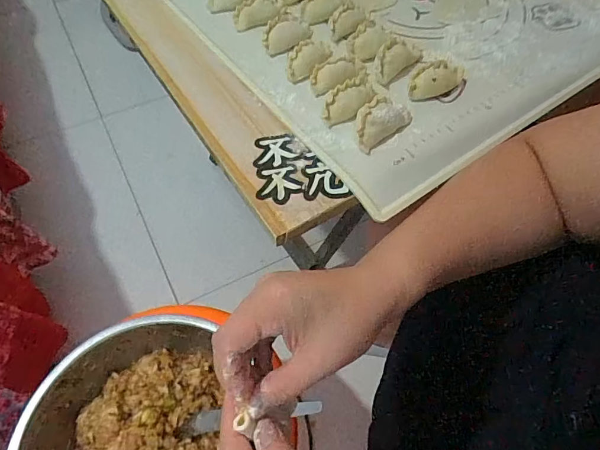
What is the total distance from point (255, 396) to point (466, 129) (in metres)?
0.28

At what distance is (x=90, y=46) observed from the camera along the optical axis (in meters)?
1.20

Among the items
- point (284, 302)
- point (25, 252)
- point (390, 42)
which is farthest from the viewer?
point (25, 252)

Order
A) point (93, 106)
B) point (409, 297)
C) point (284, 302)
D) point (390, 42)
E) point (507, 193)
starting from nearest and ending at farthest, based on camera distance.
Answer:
point (284, 302)
point (409, 297)
point (507, 193)
point (390, 42)
point (93, 106)

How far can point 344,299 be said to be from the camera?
0.26 meters

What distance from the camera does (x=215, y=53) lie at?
42.0cm

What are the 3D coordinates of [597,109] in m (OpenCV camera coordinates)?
(0.230, -0.089, 0.326)

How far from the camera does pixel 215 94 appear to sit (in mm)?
390

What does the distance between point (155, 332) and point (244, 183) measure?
0.686 ft

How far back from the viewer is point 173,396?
42.9 centimetres

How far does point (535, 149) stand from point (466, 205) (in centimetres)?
9.1

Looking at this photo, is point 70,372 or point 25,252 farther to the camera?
point 25,252

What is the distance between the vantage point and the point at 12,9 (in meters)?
1.39

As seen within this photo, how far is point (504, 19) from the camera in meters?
0.46

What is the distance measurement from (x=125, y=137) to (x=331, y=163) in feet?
3.14

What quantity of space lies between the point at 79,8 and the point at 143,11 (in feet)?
3.58

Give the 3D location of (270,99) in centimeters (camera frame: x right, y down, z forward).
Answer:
(-2.7, -11.5, 38.9)

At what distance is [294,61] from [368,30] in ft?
0.27

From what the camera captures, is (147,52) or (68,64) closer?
(147,52)

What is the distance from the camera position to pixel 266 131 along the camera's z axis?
1.205 feet

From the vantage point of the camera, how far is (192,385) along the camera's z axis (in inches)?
17.28

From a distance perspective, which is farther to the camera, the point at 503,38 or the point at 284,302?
the point at 503,38

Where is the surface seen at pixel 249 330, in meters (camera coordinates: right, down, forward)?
(-0.029, 0.060, 0.240)
